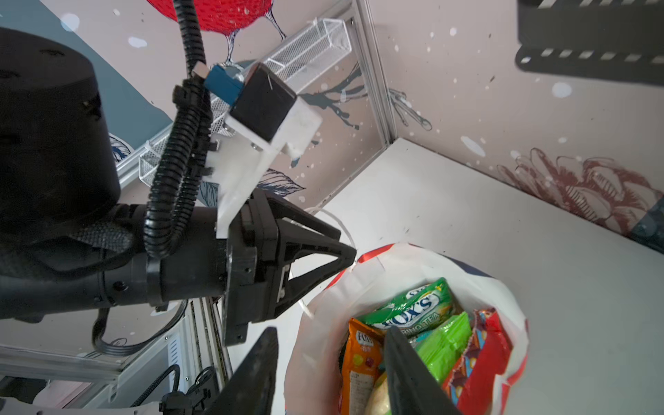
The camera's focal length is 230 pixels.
Operator: Report fingertip-to-orange pack range. (Unit: centimeters) Format: JSON
Robot: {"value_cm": 24.2}
Operator: Please report the distance between the fingertips and the green packet @ (420, 309). (Unit: centimeters) Format: JSON
Robot: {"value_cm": 24.8}
Operator: In a straight line, how far is the red packet @ (482, 362) from the fingertips? (Unit: centimeters) Format: JSON
Robot: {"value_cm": 20.9}
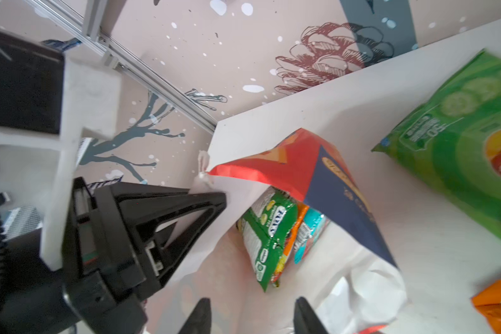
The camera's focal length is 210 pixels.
Operator: Report fingertip-to-green chip bag @ (474, 142) range. (Unit: centimeters) Format: JSON
Robot: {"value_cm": 28.8}
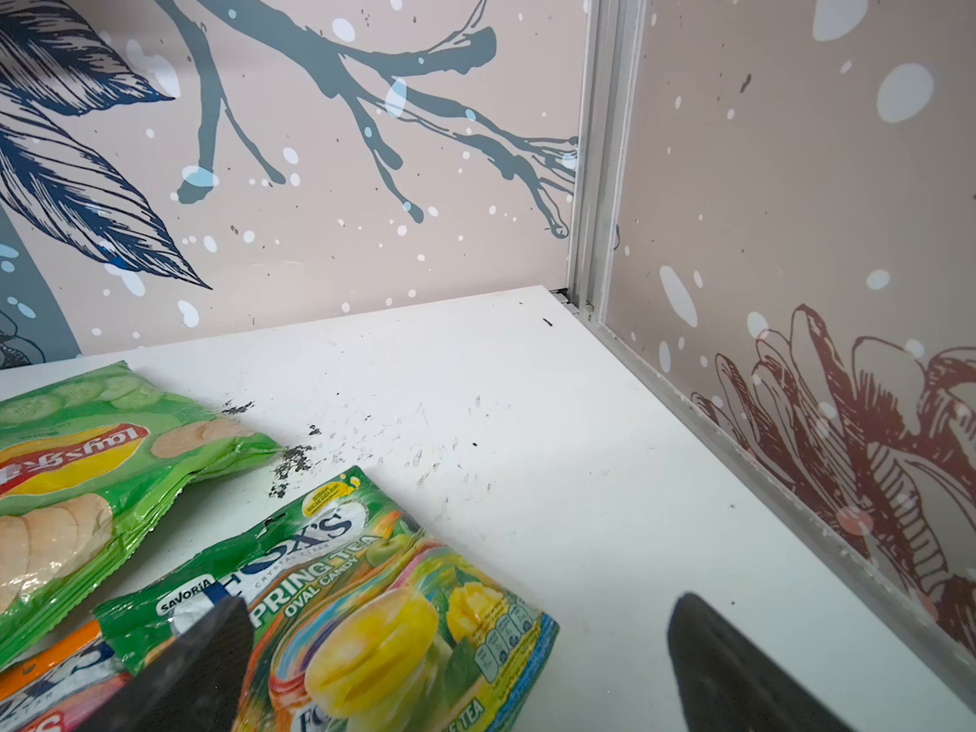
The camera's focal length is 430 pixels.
Operator: Report fingertip-to-green chip bag @ (18, 500) range. (Unit: centimeters) Format: JSON
Robot: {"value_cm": 26.1}
